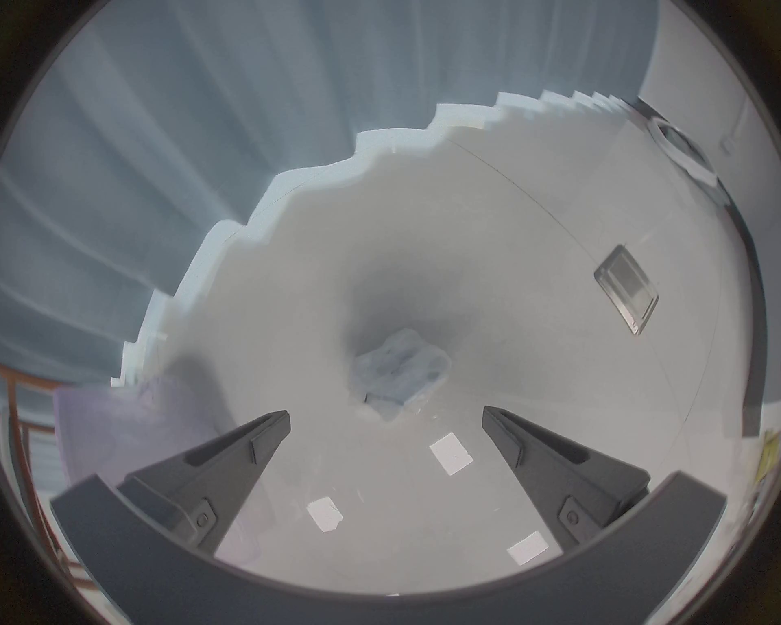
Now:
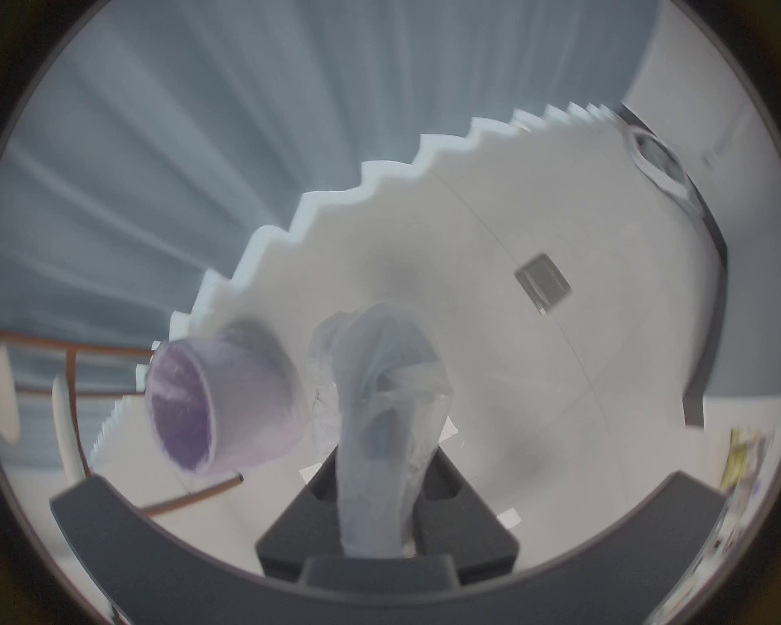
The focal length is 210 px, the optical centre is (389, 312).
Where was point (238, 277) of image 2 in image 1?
[184, 292]
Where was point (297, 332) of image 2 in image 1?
[250, 378]
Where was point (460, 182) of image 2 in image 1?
[492, 152]
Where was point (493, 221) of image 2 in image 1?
[548, 201]
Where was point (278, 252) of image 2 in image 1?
[236, 255]
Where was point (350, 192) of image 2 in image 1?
[339, 166]
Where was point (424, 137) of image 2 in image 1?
[440, 106]
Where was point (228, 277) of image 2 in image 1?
[170, 292]
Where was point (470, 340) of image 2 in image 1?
[547, 392]
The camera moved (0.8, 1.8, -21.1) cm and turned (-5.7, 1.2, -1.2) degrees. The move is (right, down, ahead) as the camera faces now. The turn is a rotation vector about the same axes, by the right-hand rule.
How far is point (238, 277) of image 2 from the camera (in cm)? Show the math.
In image 1: (184, 292)
Lens distortion: too large to triangulate
Depth ≈ 53.8 cm
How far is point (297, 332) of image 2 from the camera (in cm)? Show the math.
In image 1: (250, 378)
Lens distortion: too large to triangulate
Depth ≈ 48.5 cm
